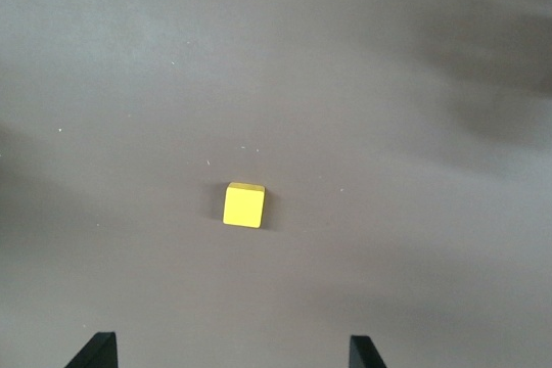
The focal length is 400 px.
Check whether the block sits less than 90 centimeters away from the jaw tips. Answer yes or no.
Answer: yes
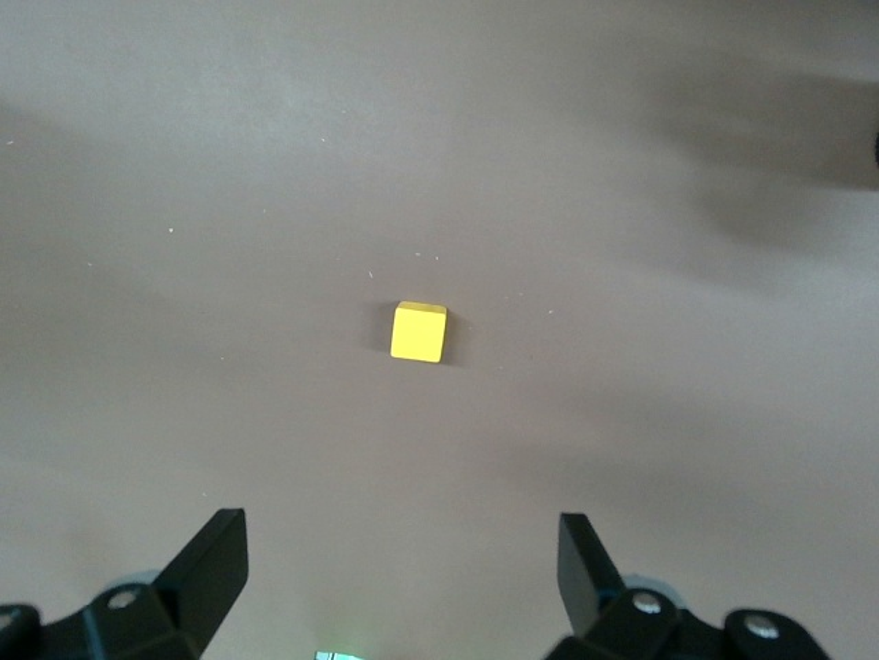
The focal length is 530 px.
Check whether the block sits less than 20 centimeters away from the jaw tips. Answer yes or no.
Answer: no
